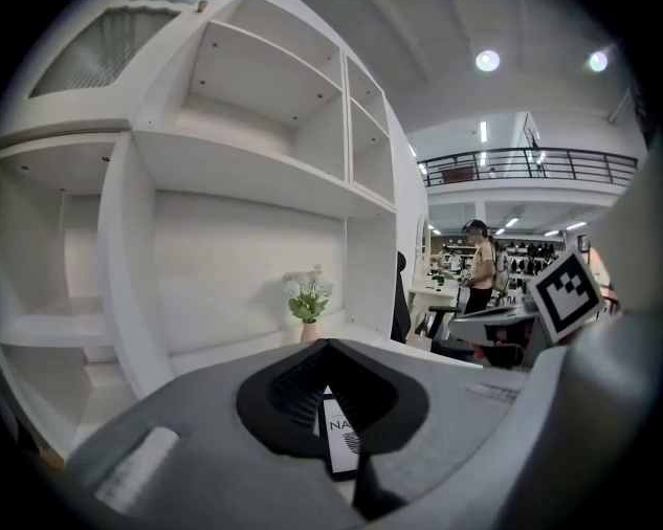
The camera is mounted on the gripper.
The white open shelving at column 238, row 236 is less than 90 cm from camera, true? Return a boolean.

True

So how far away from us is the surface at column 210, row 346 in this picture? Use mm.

Somewhere near 354 mm.

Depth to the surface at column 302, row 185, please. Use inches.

Maybe 12.9 in.

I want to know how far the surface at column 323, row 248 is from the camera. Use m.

Roughly 0.643 m.

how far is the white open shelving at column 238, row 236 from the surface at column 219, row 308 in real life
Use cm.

Best guess: 21.3 cm.

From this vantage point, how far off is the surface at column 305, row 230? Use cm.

It's roughly 57.5 cm from the lens.

